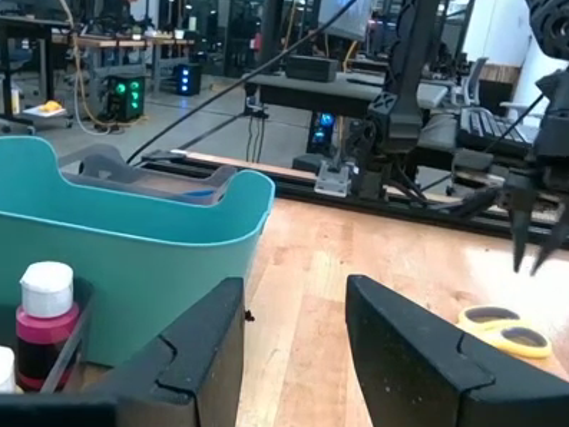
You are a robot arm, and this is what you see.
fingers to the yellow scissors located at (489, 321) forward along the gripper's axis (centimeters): 30
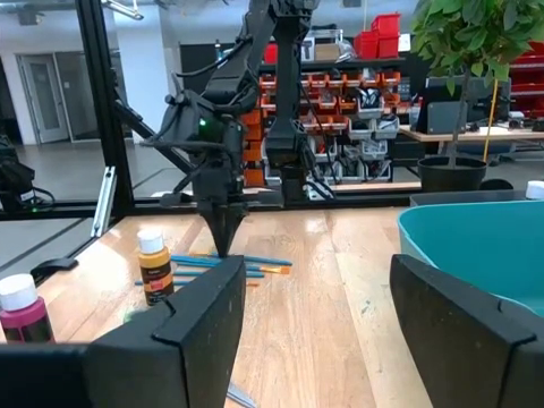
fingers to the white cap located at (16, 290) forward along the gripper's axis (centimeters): 12
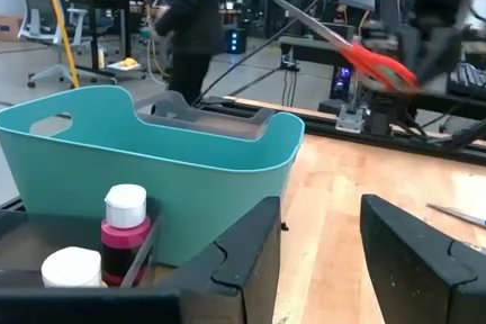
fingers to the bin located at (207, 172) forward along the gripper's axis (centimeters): 15
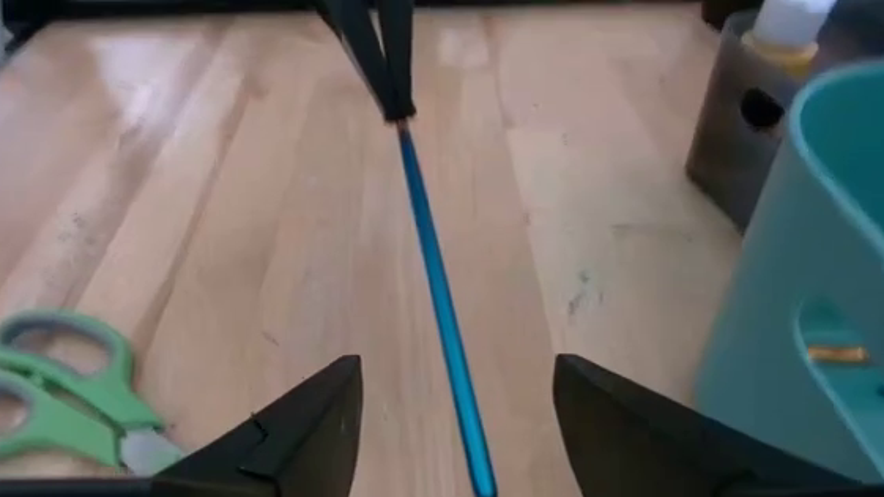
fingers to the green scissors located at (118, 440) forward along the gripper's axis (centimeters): 7
